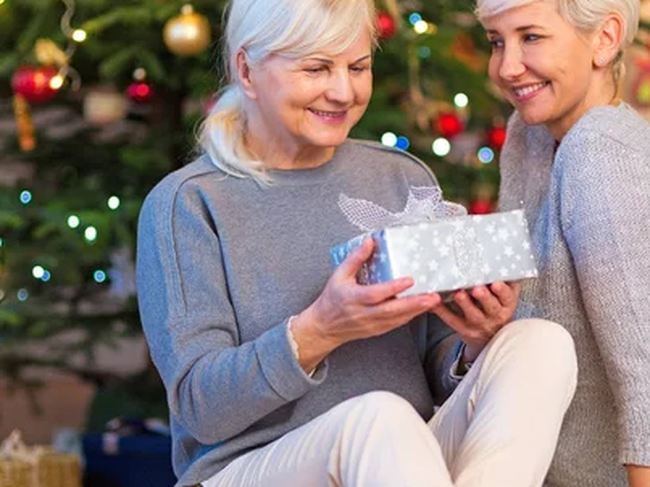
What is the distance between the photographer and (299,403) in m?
1.73

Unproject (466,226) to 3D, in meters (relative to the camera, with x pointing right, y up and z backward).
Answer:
(0.16, 0.02, -1.60)

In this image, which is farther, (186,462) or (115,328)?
(115,328)

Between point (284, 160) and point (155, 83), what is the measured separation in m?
1.36

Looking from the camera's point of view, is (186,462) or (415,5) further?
(415,5)

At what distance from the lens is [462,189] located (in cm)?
310

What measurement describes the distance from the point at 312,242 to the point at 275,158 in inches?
5.2

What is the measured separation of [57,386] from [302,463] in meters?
3.49

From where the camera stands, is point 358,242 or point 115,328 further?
point 115,328

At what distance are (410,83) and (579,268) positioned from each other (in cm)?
134

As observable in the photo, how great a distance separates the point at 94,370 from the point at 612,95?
197cm

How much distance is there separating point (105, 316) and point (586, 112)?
64.6 inches

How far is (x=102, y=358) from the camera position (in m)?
4.93

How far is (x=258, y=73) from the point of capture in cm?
180

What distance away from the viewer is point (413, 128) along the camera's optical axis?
3.14 metres

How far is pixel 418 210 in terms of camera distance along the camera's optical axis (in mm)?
1685

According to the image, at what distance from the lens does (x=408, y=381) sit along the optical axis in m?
1.82

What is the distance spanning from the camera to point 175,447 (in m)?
1.79

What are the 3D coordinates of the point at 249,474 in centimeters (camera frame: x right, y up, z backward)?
(-9, -27, -162)

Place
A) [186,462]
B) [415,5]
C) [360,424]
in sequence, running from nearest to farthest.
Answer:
[360,424] → [186,462] → [415,5]

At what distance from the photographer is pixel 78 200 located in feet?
9.78

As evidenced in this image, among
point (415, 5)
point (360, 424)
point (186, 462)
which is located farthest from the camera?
point (415, 5)

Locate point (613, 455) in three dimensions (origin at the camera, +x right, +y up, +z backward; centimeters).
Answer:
(38, -28, -182)
